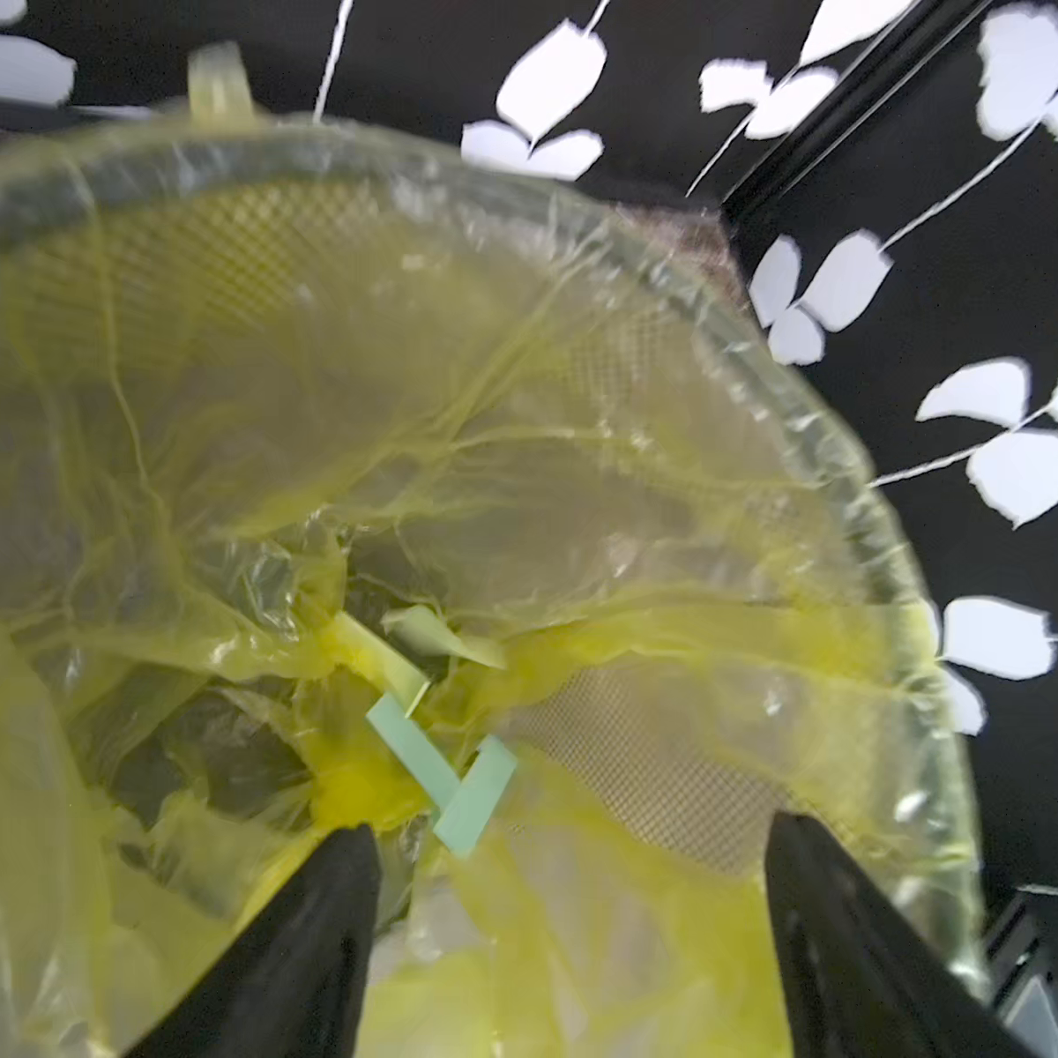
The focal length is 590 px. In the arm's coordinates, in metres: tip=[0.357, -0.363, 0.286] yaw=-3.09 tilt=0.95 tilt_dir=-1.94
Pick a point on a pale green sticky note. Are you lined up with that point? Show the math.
Pale green sticky note: pixel (465, 817)
Spot straight below the gripper: (321, 792)
Gap right in the image ≈ 0.062 m
Gap up in the image ≈ -0.011 m
Image right, in the arm's axes = (cos(yaw), sin(yaw)) = (cos(-3.09), sin(-3.09)) = (-0.999, -0.052)
Image up, in the arm's axes = (-sin(yaw), cos(yaw)) = (0.052, -0.999)
Move = gap right × image right + gap up × image up = 0.062 × (-0.999, -0.052) + (-0.011) × (0.052, -0.999) = (-0.063, 0.008) m
New position = tip + move = (0.357, -0.363) + (-0.063, 0.008) = (0.294, -0.355) m
Length of the move = √((-0.063)² + 0.008²) = 0.064 m
Lined up (within 0.02 m)? 0.064 ≥ 0.02, so no
